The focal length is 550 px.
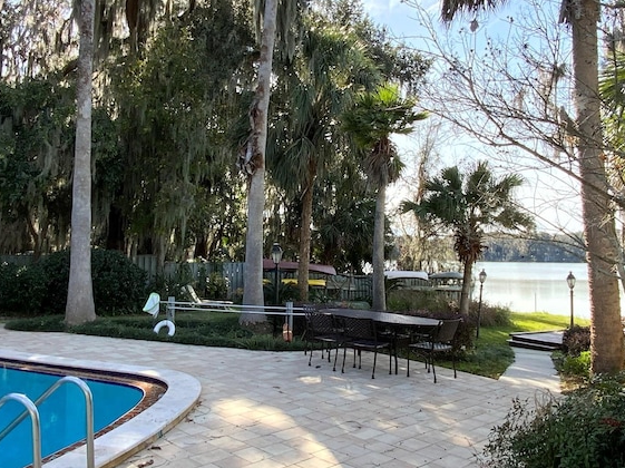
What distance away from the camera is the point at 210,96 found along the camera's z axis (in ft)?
53.1

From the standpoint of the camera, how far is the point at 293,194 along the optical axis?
15227 millimetres

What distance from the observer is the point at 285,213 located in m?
23.2

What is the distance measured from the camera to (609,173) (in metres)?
3.11

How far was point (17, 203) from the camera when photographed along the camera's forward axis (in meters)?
14.4

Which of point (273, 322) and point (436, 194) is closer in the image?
point (273, 322)

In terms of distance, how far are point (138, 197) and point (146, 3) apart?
219 inches

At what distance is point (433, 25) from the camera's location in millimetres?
3054

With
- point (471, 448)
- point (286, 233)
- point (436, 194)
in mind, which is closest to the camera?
point (471, 448)

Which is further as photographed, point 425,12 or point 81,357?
point 81,357

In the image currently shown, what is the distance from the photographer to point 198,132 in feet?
50.6

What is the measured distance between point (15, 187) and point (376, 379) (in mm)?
11121

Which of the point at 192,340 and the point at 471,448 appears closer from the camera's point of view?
the point at 471,448

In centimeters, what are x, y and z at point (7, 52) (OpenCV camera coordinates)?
(-973, -577, 1744)

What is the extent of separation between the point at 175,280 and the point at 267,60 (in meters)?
7.87

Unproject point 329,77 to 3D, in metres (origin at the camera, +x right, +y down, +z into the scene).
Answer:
(0.42, -3.97, 13.82)

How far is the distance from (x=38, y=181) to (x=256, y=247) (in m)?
6.52

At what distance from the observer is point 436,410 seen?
5695 millimetres

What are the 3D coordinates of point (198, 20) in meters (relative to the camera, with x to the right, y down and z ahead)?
(-3.45, -6.48, 16.55)

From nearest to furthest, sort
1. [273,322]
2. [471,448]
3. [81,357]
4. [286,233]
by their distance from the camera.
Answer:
[471,448], [81,357], [273,322], [286,233]

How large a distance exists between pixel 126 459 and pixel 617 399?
133 inches

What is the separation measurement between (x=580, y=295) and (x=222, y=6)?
1105 inches

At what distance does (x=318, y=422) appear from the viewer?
5.16 meters
